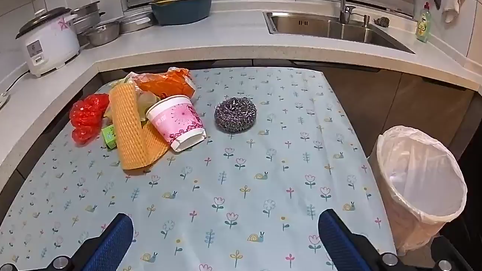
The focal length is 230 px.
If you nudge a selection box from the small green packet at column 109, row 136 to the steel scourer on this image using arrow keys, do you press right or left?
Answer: right
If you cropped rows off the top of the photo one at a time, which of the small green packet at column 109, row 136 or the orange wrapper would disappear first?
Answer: the orange wrapper
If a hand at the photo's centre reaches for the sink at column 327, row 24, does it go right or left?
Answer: right
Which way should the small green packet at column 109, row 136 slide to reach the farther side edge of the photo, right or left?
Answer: right
